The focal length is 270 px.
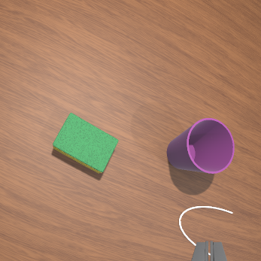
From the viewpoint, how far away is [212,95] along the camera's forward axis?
0.539 meters

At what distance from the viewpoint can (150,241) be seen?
1.467ft

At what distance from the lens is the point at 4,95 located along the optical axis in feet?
1.409

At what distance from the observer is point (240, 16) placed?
0.612 metres

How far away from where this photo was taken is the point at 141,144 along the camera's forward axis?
1.569 feet

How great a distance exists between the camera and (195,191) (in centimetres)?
48.8

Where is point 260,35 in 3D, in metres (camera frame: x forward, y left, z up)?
(0.620, -0.331, 0.261)

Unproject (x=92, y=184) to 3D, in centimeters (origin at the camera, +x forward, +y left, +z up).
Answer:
(44.2, 6.6, -8.9)

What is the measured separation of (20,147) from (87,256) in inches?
8.18

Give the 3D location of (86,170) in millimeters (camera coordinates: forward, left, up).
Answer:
(444, 76, -65)

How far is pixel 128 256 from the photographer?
0.432 metres

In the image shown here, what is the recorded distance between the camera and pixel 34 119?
437mm

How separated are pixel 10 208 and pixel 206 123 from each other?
350mm

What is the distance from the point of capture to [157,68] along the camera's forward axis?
0.515 metres
